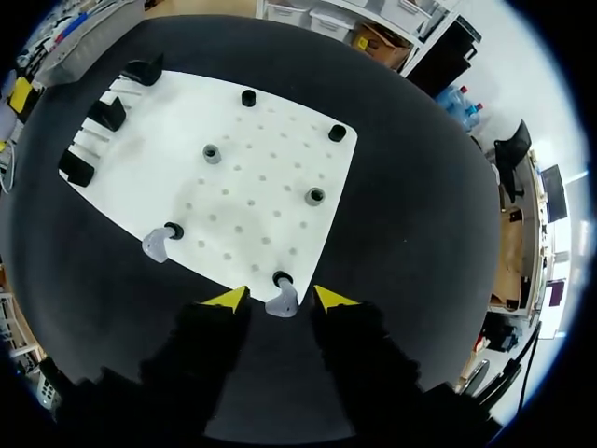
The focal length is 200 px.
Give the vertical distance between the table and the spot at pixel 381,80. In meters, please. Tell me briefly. Its height is 0.000 m.
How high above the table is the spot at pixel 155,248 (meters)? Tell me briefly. Its height is 0.037 m.
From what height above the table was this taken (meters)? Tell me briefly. The camera is at 0.139 m.
